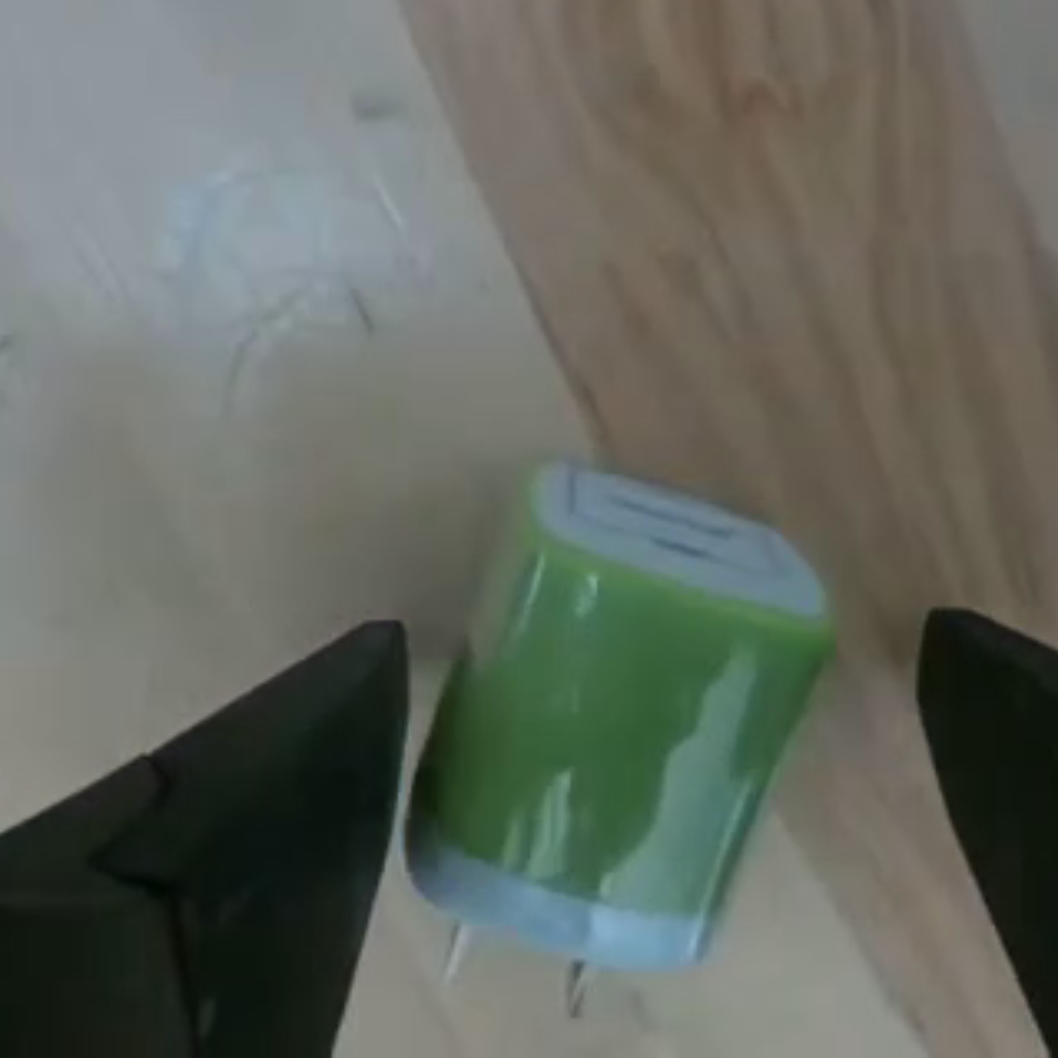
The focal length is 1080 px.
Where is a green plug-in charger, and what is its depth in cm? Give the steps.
Location: (648, 631)
Edges: (534, 945), (700, 501)
Apparent size = √((700 − 534)² + (945 − 501)²) = 474 px
True size ≈ 4.0 cm
Depth = focal length × true size ÷ apparent size = 1080 × 4.0 ÷ 474 = 9.1 cm
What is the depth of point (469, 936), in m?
0.124
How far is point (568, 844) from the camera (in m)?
0.086
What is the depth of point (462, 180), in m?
0.100
